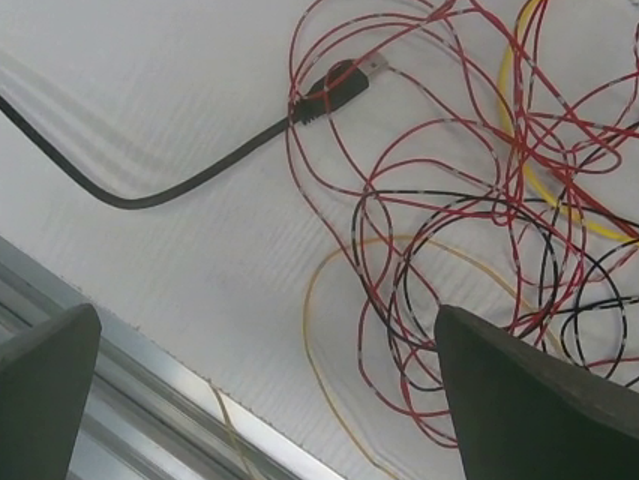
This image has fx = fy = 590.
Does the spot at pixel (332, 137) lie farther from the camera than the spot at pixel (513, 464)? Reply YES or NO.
YES.
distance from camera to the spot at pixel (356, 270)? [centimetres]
The spot at pixel (356, 270) sits about 28.9 centimeters away.
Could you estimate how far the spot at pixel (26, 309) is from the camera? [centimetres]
Depth: 29.4 centimeters.
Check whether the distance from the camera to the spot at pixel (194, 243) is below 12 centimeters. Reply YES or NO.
NO.
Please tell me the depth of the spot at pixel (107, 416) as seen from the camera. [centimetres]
I'd say 28.8 centimeters.
